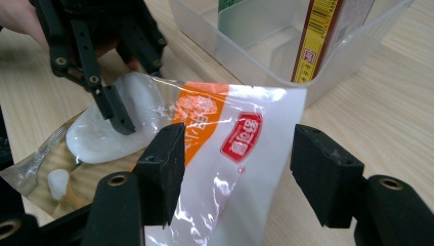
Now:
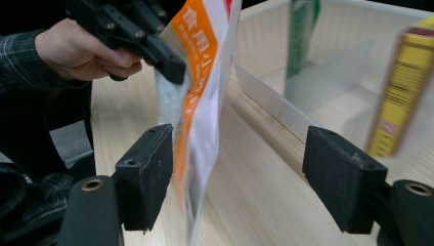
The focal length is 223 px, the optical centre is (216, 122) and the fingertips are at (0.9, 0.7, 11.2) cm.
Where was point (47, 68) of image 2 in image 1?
out of view
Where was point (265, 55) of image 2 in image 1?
out of view
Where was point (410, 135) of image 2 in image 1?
[325, 62]
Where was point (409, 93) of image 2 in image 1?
[327, 18]
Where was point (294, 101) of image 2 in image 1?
[228, 35]
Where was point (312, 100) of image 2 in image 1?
[249, 39]
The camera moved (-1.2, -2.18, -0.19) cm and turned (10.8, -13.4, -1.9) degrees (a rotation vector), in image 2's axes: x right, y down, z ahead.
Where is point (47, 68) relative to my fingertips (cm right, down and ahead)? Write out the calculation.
Same point in image 1: out of view, so can't triangulate
Estimated depth ≈ 25.0 cm
Right of the camera ≈ -19.2 cm
Down from the camera ≈ -6.2 cm
Offset = (right, down, depth) - fingertips = (-19.2, -6.2, 25.0) - (0.9, 0.7, 11.2) = (-20.1, -6.9, 13.8) cm
Between the fingers? no
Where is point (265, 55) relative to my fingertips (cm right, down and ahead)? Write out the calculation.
Same point in image 1: out of view, so can't triangulate
Estimated depth ≈ 33.5 cm
Right of the camera = (x - centre x) * depth / focal length = (265 - 216) * 33.5 / 223 = 7.4 cm
Down from the camera = (y - centre y) * depth / focal length = (55 - 122) * 33.5 / 223 = -10.1 cm
Offset = (right, down, depth) - fingertips = (7.4, -10.1, 33.5) - (0.9, 0.7, 11.2) = (6.5, -10.8, 22.3) cm
Between the fingers? no
